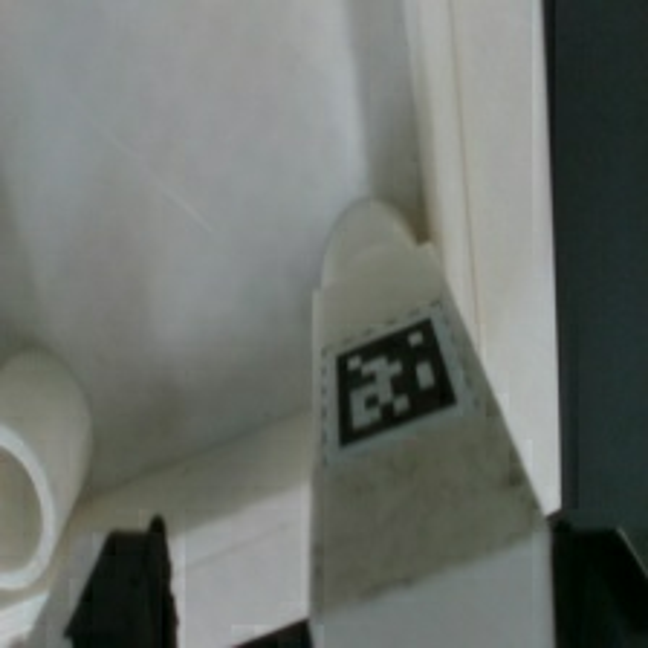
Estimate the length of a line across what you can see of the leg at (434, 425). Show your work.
Real span: about 3.3 cm
Opposite edges: (316, 425), (504, 425)
Span in the image = 504 - 316 = 188 px
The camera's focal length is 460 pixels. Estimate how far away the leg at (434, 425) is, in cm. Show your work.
Distance = focal length * real span / span in the image = 460 * 3.3 / 188 = 8.1 cm
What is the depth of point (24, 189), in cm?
14.0
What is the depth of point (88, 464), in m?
0.156
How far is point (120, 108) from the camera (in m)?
0.135
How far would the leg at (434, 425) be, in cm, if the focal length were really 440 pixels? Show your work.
Distance = focal length * real span / span in the image = 440 * 3.3 / 188 = 7.7 cm
